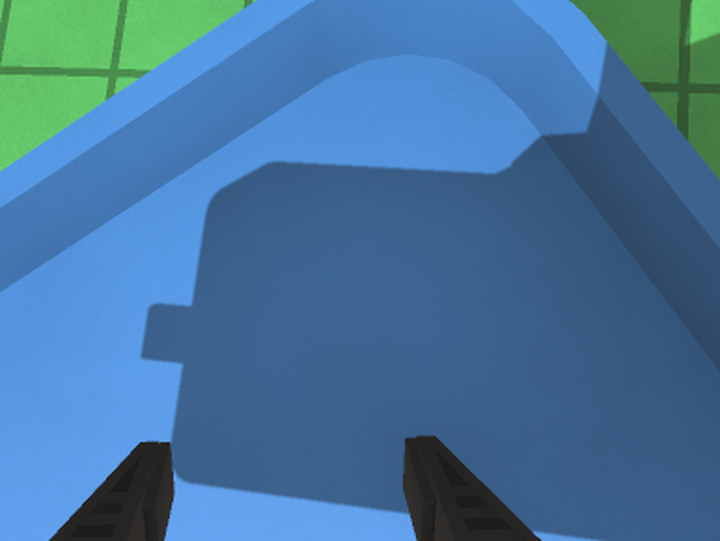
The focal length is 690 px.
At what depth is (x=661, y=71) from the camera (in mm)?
147

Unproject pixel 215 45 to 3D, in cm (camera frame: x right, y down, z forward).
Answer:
(-2.5, -3.9, 11.8)

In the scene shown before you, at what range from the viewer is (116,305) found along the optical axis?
5.65 inches

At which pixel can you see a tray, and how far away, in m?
[286,362], 0.139 m

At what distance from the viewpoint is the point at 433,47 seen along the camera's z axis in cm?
14.3

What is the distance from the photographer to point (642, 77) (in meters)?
0.147

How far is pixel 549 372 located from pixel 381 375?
3.1 centimetres

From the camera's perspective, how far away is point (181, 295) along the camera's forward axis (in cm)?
14.3

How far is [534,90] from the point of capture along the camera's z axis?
133mm

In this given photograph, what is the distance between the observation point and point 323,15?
124 mm

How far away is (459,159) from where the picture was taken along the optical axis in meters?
0.144

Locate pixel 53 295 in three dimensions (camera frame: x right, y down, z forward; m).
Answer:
(-0.067, 0.006, 0.145)
